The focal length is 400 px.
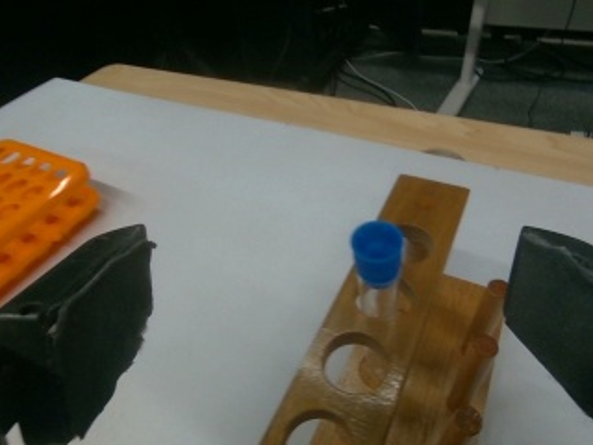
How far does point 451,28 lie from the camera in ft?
6.354

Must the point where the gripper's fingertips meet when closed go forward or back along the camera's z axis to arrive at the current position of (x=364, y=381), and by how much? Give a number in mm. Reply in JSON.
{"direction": "forward", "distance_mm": 93}

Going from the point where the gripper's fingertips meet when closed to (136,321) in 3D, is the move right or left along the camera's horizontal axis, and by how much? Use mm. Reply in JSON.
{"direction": "left", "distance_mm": 38}

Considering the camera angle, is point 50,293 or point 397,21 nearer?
point 50,293

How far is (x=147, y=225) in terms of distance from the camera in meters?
0.332

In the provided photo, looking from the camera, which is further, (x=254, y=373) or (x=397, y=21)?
(x=397, y=21)

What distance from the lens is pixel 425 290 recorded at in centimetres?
16.0

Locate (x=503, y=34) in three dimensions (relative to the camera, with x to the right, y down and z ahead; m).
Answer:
(0.927, -0.846, 1.818)

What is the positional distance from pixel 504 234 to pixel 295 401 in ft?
0.701

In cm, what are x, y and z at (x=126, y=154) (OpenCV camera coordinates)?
(-17.5, -7.0, 41.1)

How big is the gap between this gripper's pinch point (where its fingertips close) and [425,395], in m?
0.130

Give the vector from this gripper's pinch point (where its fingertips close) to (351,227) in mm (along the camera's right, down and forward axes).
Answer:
(35, -3, 192)

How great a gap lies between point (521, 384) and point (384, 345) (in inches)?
4.57

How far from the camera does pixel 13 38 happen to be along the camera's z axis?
106.5 cm

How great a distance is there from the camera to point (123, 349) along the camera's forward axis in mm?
76

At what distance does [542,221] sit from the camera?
288 mm

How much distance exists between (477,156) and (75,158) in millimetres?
404

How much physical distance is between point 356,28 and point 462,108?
0.719m

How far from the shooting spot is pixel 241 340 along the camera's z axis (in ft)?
0.811

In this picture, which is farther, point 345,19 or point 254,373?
point 345,19

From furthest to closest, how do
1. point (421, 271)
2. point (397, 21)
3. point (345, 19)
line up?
point (345, 19)
point (397, 21)
point (421, 271)

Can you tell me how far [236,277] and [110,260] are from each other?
21.3cm

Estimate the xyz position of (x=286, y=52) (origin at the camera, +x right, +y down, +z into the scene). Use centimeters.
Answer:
(-3.9, -63.7, 150.8)

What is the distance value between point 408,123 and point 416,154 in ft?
0.281

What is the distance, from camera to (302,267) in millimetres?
282

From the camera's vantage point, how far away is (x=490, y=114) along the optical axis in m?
1.472

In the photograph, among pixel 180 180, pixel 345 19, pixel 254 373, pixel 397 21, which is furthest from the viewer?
pixel 345 19
